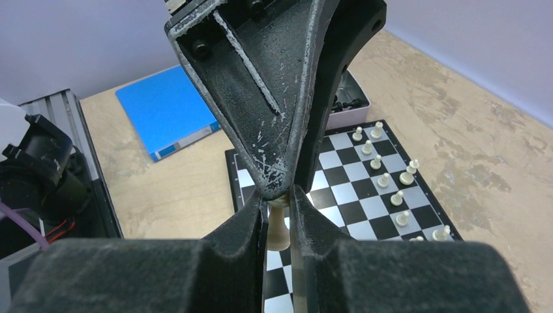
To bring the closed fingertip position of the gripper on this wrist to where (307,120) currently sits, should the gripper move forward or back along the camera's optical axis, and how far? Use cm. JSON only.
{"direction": "back", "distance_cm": 2.5}

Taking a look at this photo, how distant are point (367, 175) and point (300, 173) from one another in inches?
12.02

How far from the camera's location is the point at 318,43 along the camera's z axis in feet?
0.387

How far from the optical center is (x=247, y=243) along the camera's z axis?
0.074 metres

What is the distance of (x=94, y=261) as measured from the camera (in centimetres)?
3.2

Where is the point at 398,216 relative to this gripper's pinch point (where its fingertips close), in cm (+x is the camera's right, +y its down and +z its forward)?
(15.9, 5.9, 23.0)

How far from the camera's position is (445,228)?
1.143 ft

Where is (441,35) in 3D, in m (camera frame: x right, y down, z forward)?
(0.359, -0.284, 0.632)

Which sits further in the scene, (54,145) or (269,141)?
(54,145)

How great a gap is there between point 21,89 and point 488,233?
82.8 cm

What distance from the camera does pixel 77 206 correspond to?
39.2cm

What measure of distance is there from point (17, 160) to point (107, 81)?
37.4 centimetres

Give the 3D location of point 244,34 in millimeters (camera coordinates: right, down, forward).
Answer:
(-16, -56, 125)

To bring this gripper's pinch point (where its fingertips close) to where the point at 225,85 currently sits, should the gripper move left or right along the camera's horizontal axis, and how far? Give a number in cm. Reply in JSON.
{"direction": "left", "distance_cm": 2.3}

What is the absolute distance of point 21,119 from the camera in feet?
0.994

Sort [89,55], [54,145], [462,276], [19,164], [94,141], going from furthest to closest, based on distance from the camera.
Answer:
[89,55], [94,141], [54,145], [19,164], [462,276]

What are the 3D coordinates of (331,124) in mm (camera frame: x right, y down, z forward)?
(83, -62, 476)

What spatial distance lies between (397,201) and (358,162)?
8.5 cm

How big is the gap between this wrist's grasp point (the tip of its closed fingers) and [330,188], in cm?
27.6

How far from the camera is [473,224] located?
0.396m

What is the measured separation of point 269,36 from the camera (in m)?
0.122

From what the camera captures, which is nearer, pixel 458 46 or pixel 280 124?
pixel 280 124

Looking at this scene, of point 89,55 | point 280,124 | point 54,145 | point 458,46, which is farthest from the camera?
point 458,46

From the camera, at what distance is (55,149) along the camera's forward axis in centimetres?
33.2

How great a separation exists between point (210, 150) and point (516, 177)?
1.626 ft

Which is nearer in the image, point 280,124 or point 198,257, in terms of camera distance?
point 198,257

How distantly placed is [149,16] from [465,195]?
25.82 inches
